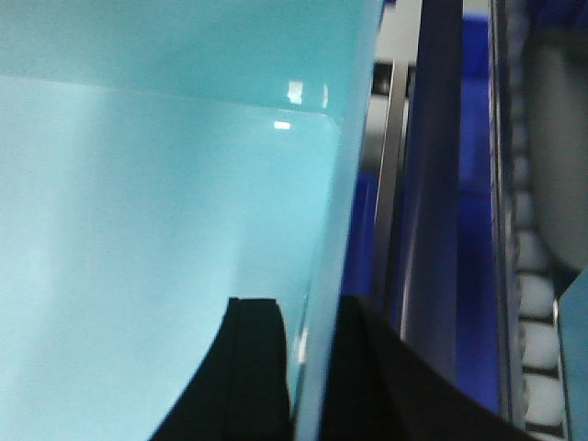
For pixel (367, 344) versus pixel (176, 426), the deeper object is pixel (367, 344).
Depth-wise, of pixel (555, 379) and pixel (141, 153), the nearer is pixel (141, 153).
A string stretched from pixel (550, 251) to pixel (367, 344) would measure 0.312 metres.
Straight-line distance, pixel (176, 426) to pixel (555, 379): 0.306 metres.
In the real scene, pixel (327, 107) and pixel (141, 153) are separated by 0.099 metres, point to point.
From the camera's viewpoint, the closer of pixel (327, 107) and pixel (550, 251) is pixel (327, 107).
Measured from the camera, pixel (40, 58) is 0.230 metres away.
